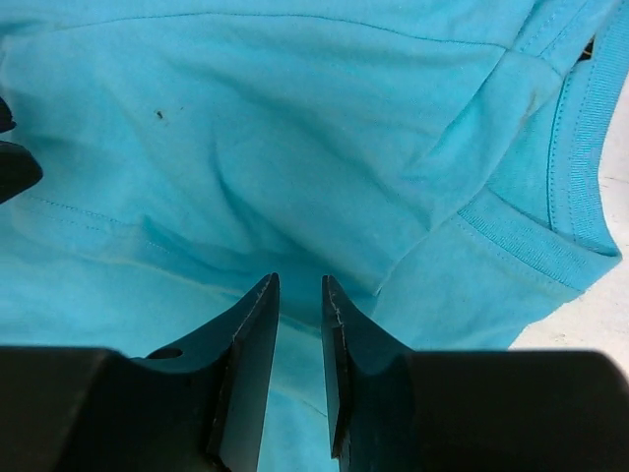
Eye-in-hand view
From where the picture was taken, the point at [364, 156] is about 15.4cm away.
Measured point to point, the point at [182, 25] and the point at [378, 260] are 12.1cm apart.
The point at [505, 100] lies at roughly 14.3cm from the camera.
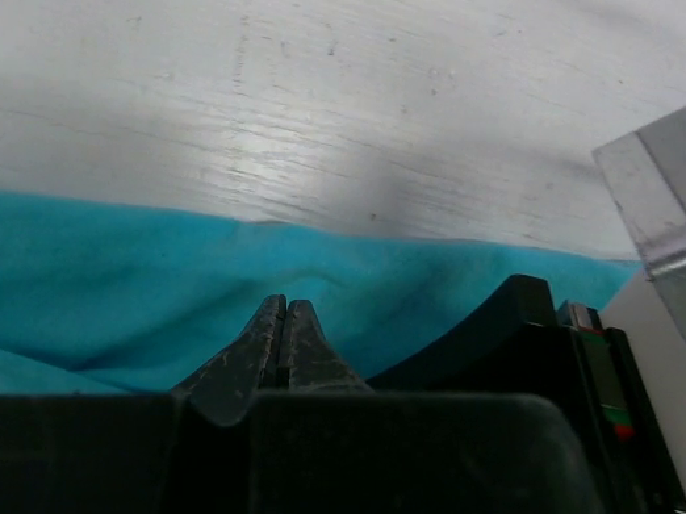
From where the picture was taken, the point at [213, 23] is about 17.2cm away.
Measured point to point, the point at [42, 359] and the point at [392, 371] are 11.6cm apart.
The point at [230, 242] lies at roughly 18.1cm from the camera.
